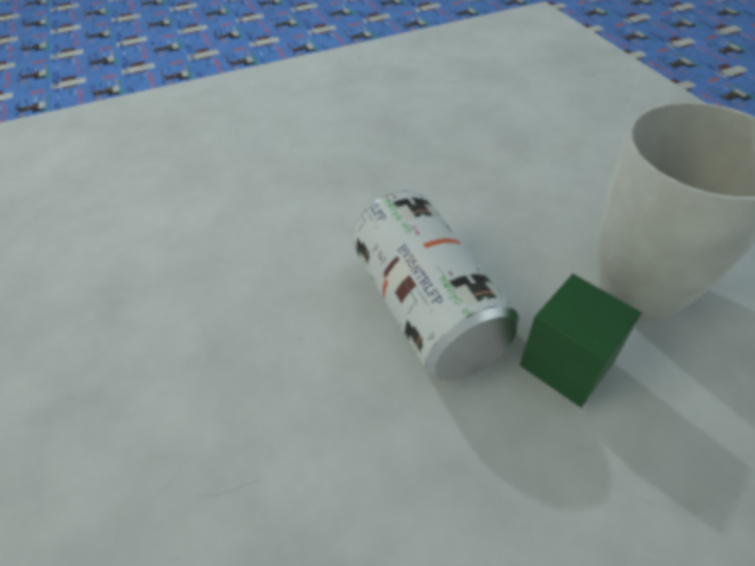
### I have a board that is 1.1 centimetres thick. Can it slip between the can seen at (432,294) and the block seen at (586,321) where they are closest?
no

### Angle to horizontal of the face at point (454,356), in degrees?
90°

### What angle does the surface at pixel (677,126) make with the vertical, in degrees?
1°

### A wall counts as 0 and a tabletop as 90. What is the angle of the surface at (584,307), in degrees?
90°

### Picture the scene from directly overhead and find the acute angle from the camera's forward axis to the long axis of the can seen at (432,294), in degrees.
22°

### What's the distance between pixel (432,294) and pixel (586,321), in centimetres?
8.9 centimetres

